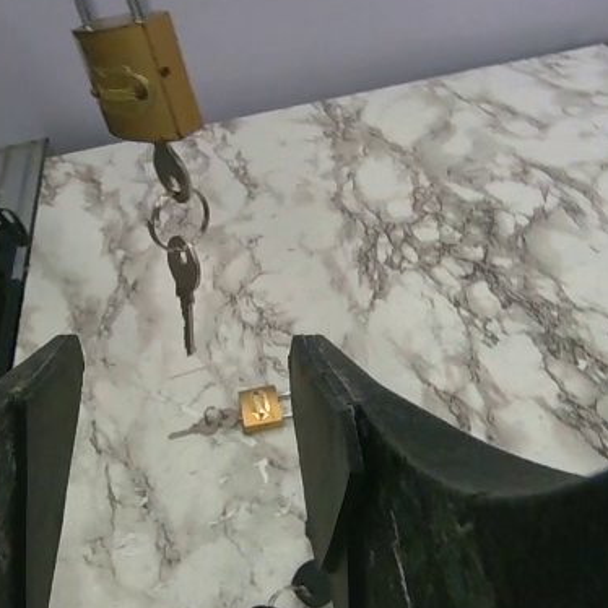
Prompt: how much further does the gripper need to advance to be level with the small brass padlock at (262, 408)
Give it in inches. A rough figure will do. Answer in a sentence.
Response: Depth-wise, along the approach, the small brass padlock at (262, 408) lies in front of the fingers by 4 in.

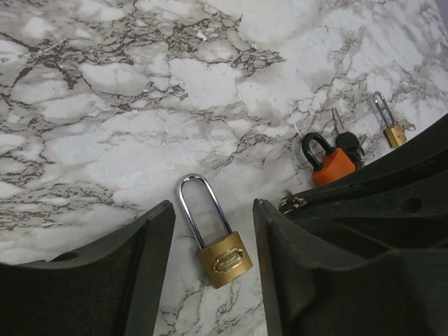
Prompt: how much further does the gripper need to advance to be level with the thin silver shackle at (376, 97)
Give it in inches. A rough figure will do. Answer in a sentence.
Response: Depth-wise, along the approach, the thin silver shackle at (376, 97) lies in front of the fingers by 8 in.

